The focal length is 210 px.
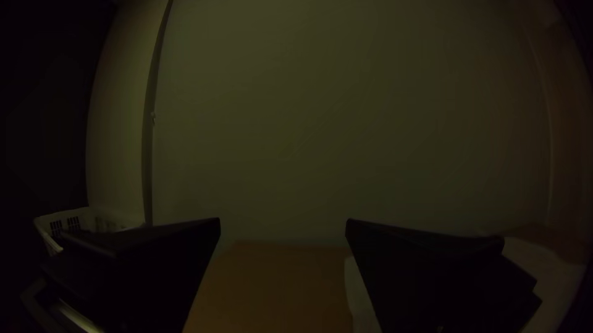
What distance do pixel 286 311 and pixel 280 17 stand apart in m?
0.77

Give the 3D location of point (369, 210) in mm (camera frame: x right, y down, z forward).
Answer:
(237, 115, 550)

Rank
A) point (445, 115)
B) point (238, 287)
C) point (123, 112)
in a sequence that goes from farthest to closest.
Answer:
point (123, 112) → point (445, 115) → point (238, 287)

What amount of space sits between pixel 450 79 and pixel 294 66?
0.51 metres

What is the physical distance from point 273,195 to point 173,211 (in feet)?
1.21

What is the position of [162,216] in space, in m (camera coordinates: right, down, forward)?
(-0.439, 0.172, 0.675)

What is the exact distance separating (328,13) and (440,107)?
0.45 m

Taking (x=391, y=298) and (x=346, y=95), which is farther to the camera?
(x=346, y=95)

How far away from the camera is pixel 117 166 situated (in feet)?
2.31

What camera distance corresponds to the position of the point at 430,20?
1.525 ft

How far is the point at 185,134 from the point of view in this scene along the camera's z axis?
2.086ft

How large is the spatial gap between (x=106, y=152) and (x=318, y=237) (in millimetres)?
940

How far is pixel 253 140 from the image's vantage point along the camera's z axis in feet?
1.96

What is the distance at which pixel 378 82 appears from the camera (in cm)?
52.6

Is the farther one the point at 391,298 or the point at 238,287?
the point at 238,287

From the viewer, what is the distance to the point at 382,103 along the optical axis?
1.733ft

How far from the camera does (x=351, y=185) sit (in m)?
0.56

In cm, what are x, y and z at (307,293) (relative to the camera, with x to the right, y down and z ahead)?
(4.1, 21.0, 31.5)

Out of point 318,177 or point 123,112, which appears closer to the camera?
point 318,177

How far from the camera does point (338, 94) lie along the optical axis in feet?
1.80

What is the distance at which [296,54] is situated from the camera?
1.851 feet

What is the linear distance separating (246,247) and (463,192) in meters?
0.67

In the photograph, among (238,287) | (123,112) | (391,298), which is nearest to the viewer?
(391,298)
